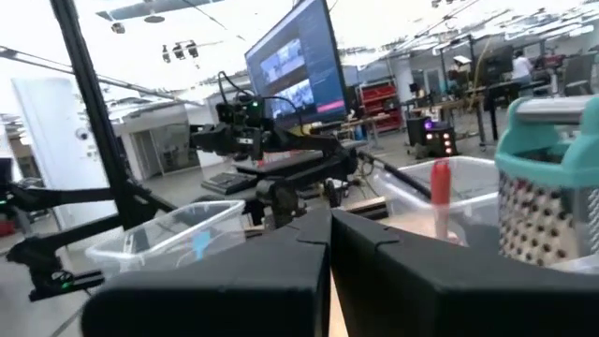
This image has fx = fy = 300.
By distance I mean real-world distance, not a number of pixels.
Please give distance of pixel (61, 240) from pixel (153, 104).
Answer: Around 454.0 centimeters.
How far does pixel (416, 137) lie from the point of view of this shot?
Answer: Its depth is about 501.8 centimeters.
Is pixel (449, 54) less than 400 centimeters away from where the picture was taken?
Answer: no
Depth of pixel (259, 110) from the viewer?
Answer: Approximately 70.5 centimeters.
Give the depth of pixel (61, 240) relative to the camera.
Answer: Looks like 75.3 centimeters.
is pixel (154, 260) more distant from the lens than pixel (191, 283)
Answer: yes
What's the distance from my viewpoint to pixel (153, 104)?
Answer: Roughly 478.2 centimeters from the viewpoint.
